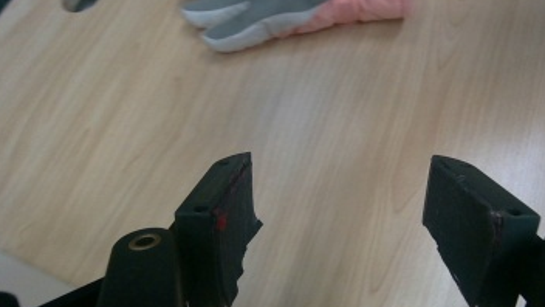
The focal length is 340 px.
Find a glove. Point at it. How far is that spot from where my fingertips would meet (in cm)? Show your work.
Where the fingertips would meet: at (340, 188), depth ≈ 11.2 cm
Glove: at (251, 13), depth ≈ 28.9 cm
Ahead = object depth − fingertip depth = 28.9 − 11.2 = 17.7 cm
Right of the fingertips ≈ -6.0 cm
Down from the fingertips ≈ -14.1 cm
Distance = √(ahead² + right² + down²) = √(17.7² + (-6.0)² + (-14.1)²) = 23.4 cm
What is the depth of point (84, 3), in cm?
36.4
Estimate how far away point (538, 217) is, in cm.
7.1
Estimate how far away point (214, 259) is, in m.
0.072
